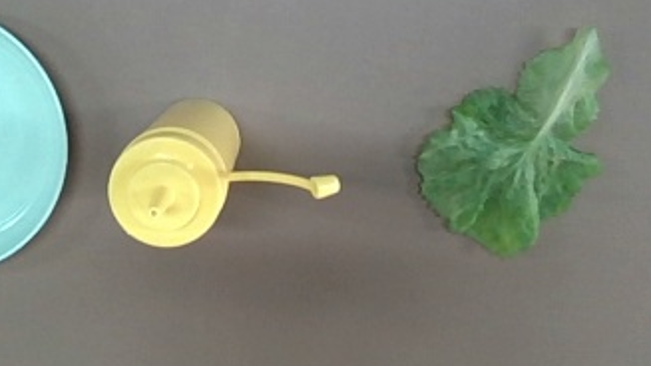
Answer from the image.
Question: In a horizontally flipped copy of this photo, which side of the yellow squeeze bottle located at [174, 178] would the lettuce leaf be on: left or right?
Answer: left

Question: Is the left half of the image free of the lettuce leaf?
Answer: yes

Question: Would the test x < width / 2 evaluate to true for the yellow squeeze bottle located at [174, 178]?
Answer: yes

